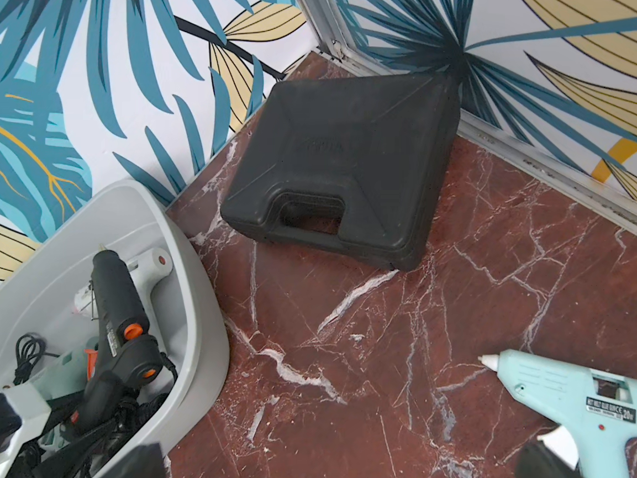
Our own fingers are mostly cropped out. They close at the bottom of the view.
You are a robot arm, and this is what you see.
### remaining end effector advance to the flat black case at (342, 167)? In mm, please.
310 mm

